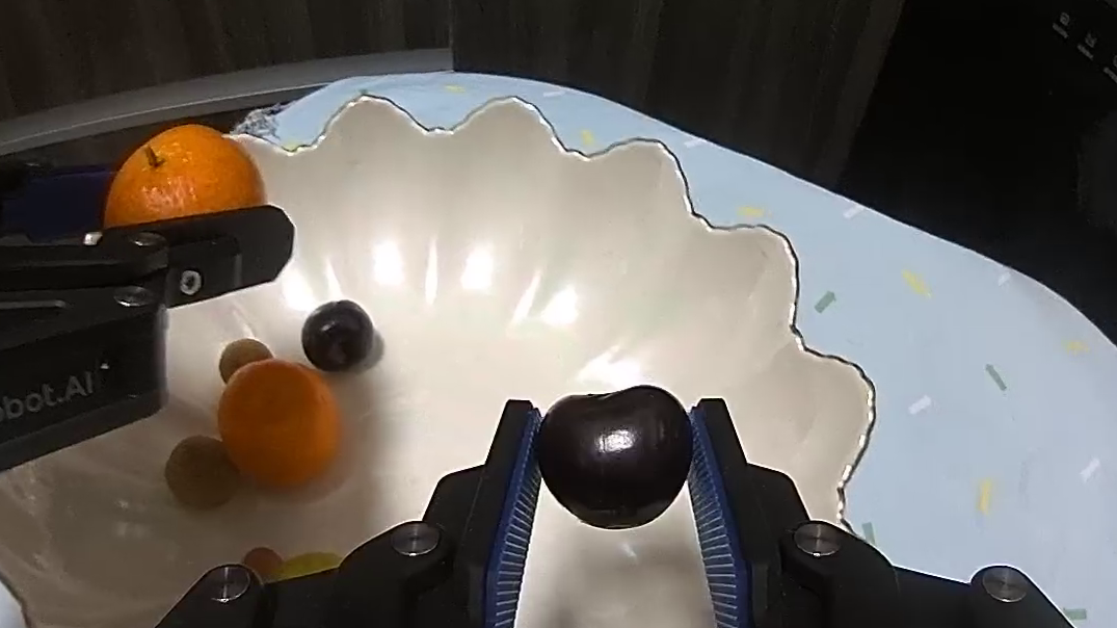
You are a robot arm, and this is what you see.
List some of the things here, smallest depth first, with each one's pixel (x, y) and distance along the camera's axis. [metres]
- small brown longan: [264, 561], 0.163 m
- small brown longan: [200, 473], 0.174 m
- small brown longan: [240, 352], 0.209 m

